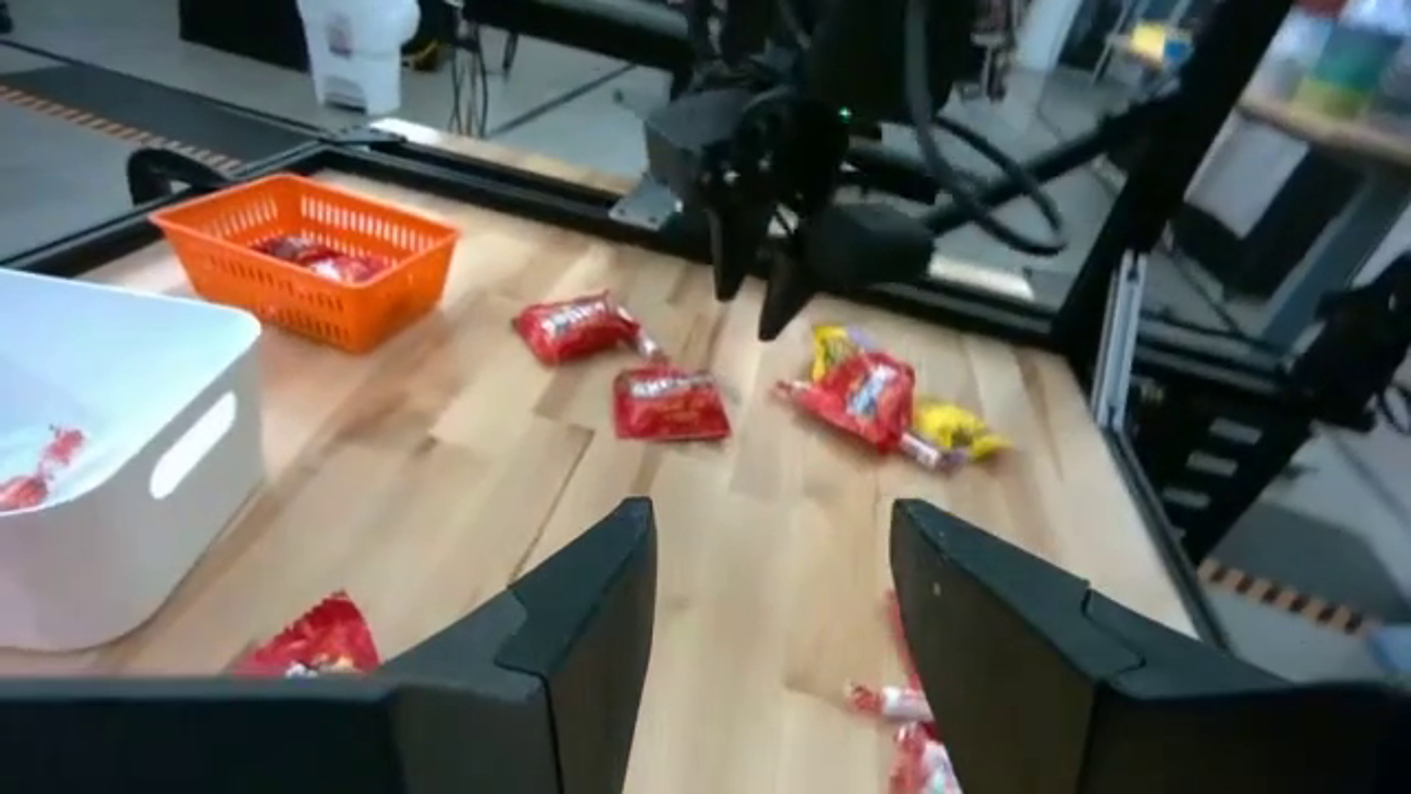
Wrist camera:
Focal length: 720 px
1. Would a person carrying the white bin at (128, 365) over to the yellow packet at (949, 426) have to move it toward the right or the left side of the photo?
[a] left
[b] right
b
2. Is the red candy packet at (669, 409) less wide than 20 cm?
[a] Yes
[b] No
a
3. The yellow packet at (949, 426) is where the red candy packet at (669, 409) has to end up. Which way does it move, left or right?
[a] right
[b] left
a
